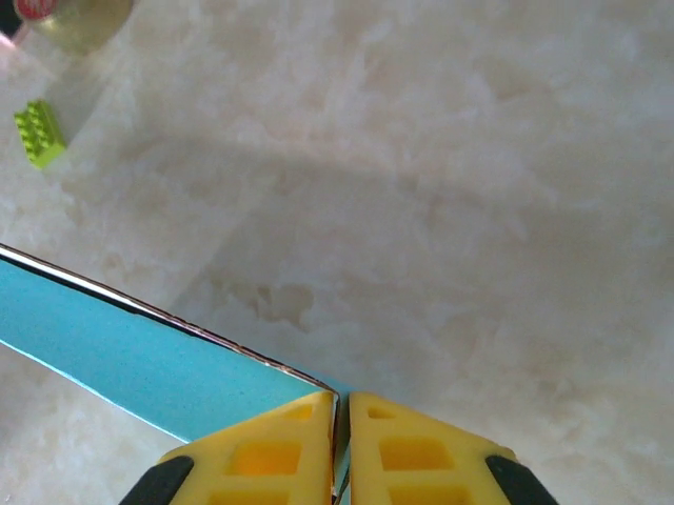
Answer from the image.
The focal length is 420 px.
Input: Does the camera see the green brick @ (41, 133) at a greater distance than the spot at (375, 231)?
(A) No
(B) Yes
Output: (B) Yes
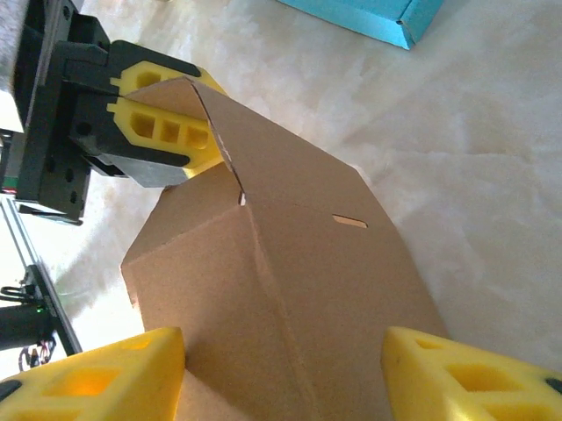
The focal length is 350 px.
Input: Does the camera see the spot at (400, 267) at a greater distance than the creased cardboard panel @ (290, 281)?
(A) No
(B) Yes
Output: (B) Yes
